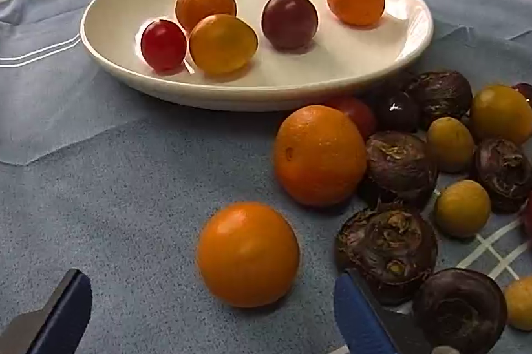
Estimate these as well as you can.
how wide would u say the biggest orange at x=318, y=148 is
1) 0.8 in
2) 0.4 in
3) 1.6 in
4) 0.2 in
3
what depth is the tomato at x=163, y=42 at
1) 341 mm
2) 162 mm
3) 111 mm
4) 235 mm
4
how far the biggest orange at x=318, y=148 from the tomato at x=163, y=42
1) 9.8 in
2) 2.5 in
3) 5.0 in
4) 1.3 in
3
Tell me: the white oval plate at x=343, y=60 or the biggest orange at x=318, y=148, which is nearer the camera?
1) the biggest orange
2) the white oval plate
1
